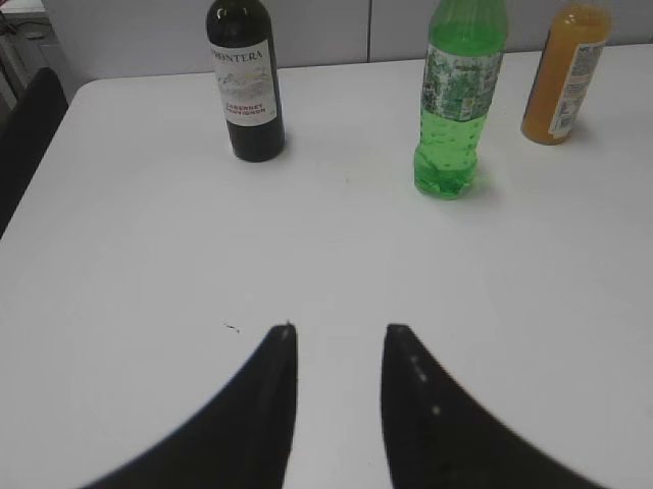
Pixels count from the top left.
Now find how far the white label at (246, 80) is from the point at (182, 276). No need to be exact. 20cm
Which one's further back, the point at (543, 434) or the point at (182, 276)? The point at (182, 276)
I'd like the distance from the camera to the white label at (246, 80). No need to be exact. 48cm
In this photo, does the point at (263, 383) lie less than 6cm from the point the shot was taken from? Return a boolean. False
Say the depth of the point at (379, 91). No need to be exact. 66cm
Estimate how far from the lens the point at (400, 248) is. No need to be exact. 47cm
